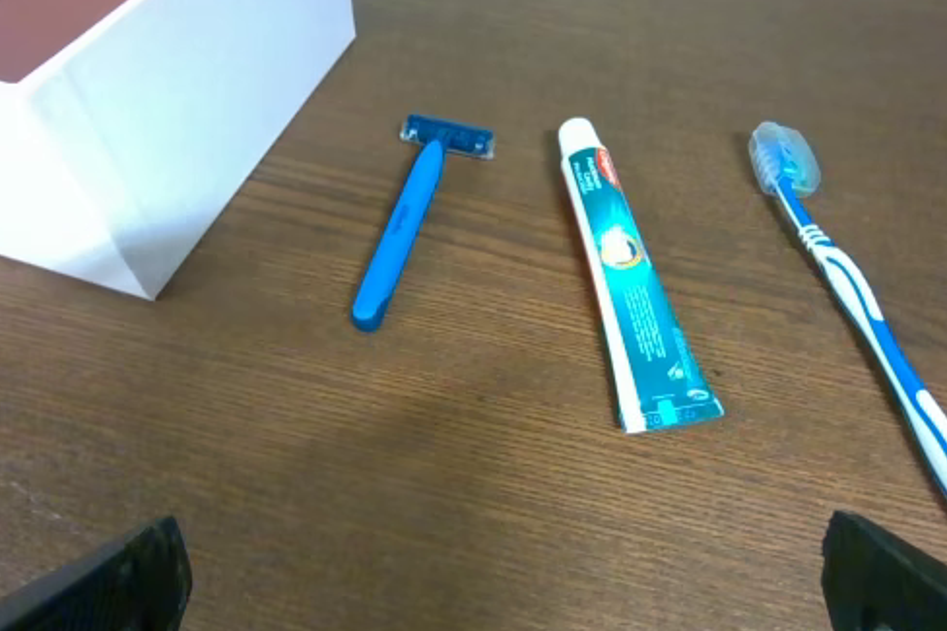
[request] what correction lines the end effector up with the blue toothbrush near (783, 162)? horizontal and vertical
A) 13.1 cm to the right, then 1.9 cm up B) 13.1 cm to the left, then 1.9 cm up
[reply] A
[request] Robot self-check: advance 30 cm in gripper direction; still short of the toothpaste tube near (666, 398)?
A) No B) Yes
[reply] A
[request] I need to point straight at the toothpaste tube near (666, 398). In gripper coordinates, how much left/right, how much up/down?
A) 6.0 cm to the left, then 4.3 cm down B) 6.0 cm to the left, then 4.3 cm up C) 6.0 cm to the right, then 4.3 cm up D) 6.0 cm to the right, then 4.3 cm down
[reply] D
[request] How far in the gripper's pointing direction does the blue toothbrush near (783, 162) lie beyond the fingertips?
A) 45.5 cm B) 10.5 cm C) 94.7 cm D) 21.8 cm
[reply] D
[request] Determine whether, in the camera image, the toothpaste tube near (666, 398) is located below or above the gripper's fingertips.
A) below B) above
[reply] B
